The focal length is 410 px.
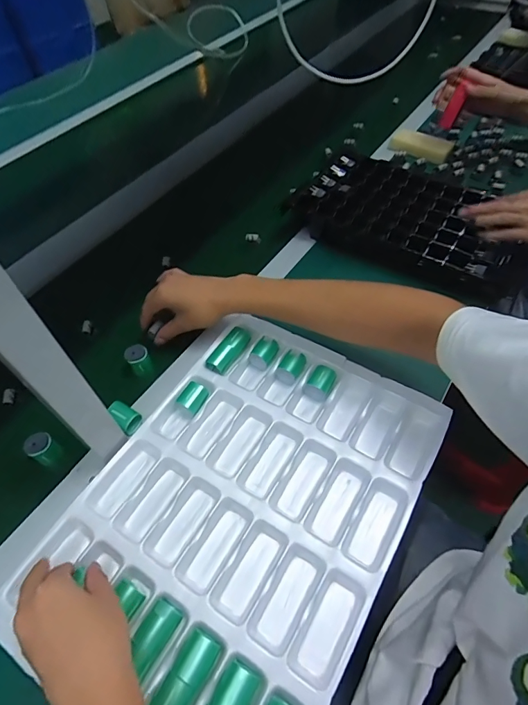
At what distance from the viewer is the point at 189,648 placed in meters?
0.366

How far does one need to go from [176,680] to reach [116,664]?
0.255 ft

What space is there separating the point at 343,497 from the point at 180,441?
0.203m

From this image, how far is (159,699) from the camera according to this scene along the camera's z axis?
351mm

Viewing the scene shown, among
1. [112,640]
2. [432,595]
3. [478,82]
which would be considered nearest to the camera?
[112,640]

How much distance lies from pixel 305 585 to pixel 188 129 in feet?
6.874

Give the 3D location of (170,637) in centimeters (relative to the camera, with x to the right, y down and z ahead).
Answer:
(-8.7, 26.5, 38.2)

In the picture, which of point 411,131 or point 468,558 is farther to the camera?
point 411,131

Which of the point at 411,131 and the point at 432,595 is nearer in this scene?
the point at 432,595

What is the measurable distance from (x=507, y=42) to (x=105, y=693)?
1529mm

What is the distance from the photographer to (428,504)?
0.629 metres

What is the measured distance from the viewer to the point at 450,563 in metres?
0.524

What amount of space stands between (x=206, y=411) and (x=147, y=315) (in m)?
0.165

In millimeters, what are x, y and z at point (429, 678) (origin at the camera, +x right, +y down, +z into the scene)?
(159, 314, 396)

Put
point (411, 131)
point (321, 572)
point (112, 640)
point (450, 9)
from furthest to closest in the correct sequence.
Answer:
point (450, 9), point (411, 131), point (321, 572), point (112, 640)

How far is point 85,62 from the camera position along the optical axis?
3.890 ft

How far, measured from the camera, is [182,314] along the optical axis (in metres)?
0.550

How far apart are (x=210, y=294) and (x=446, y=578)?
1.515 feet

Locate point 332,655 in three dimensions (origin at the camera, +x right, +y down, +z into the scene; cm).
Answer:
(6.3, 27.5, 37.3)

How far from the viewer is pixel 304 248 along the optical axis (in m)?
0.756

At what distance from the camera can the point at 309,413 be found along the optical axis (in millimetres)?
527

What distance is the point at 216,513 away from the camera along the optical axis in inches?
17.75

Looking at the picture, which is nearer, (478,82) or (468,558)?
(468,558)
